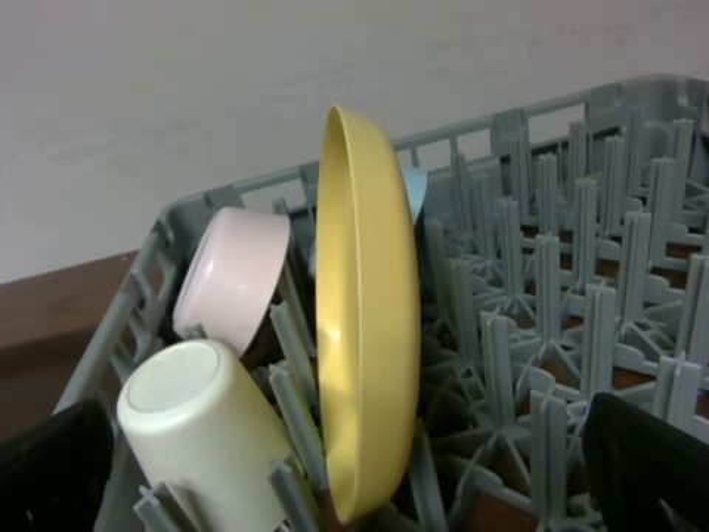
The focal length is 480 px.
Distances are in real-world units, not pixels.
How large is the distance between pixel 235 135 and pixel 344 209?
0.333 meters

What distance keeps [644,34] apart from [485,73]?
18.7cm

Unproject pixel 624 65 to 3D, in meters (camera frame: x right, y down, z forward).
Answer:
(0.318, -0.237, 0.571)

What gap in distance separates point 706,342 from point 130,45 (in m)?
0.578

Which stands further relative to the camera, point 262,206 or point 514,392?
point 262,206

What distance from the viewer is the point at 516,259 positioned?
0.347 m

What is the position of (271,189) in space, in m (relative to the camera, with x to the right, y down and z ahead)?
(-0.081, -0.074, 0.461)

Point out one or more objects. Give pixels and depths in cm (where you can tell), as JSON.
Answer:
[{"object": "dishwasher rack", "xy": [638, 297], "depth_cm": 30.8}, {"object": "yellow plate", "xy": [365, 312], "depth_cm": 13.9}, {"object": "light blue bowl", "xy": [415, 194]}, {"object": "white bowl", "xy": [232, 274], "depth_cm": 30.1}, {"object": "white cup", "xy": [203, 421], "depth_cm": 19.9}]

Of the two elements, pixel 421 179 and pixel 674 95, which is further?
pixel 674 95

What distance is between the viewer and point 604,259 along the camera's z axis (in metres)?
0.381

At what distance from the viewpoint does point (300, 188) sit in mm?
463

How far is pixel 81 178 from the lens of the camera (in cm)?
57.9

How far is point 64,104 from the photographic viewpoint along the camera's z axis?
0.537m

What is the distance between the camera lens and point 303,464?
0.260 meters

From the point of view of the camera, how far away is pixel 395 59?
546 mm

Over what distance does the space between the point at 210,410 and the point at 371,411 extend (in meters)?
0.090

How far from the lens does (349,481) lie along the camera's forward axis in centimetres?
23.7

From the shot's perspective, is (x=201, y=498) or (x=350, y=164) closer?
(x=350, y=164)
